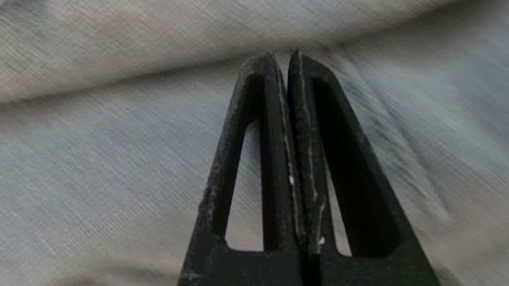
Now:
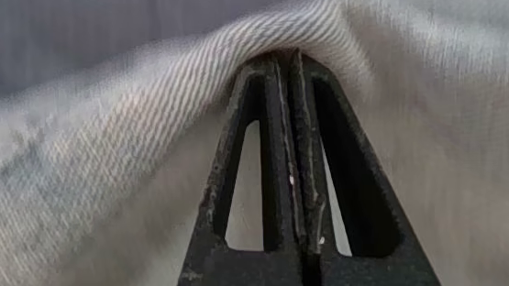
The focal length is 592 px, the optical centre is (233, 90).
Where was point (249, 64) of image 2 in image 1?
on the gripper
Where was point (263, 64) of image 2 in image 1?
on the gripper
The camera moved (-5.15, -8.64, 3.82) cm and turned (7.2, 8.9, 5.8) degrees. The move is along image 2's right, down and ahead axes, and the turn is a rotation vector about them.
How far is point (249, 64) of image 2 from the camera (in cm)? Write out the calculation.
Match in image 1: it moves with the camera, so can't triangulate
Depth by eye ≈ 12.8 cm
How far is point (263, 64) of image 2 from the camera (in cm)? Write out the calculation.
Match in image 1: it moves with the camera, so can't triangulate
Depth by eye ≈ 12.6 cm
